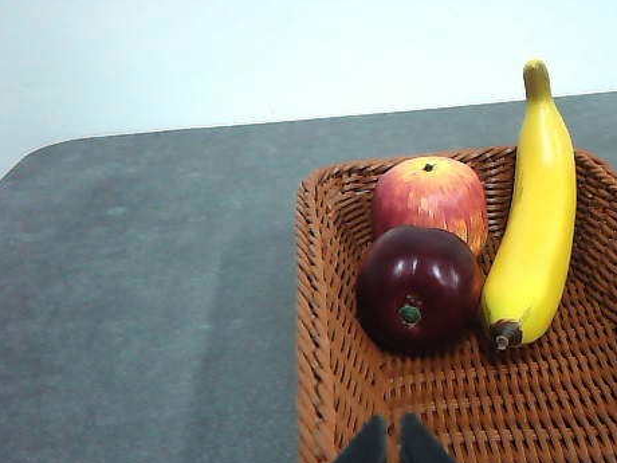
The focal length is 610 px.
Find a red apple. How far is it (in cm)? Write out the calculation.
Location: (429, 191)
Opposite edges: (375, 190), (486, 210)
Size in pixels = √((486 - 375)² + (210 - 190)²) = 113 px
Real size ≈ 6.6 cm
Depth = focal length · real size / size in pixels = 610 · 6.6 / 113 = 35.6 cm
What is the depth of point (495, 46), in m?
0.690
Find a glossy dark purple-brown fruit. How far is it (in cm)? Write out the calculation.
Location: (420, 275)
Opposite edges: (419, 227), (419, 352)
Size in pixels = 352 - 227 = 125 px
Real size ≈ 6.2 cm
Depth = focal length · real size / size in pixels = 610 · 6.2 / 125 = 30.3 cm
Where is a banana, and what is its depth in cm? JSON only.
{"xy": [522, 291], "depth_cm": 29.2}
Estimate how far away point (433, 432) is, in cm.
27.2
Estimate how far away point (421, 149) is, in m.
0.601
